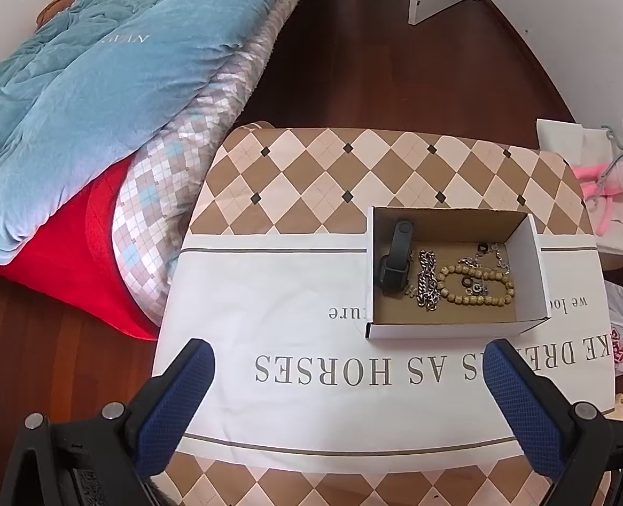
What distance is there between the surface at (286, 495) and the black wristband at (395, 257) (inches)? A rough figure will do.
~11 in
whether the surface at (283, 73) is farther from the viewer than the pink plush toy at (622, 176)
yes
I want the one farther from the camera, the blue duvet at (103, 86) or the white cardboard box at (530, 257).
the blue duvet
